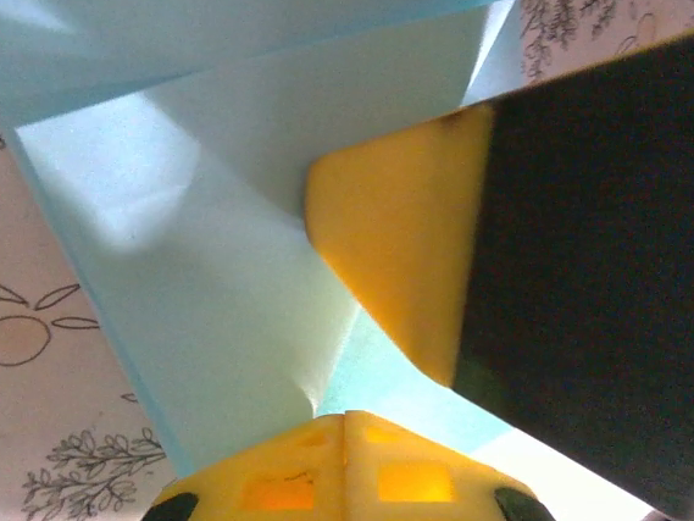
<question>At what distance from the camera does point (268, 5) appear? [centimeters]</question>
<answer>7.3 cm</answer>
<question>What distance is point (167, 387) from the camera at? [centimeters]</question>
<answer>8.2 cm</answer>
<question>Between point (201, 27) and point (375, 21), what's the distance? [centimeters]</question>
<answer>3.1 cm</answer>
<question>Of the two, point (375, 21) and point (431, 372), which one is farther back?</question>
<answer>point (375, 21)</answer>
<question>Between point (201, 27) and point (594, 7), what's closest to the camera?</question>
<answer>point (201, 27)</answer>
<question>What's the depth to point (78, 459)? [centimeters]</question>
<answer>7.7 cm</answer>
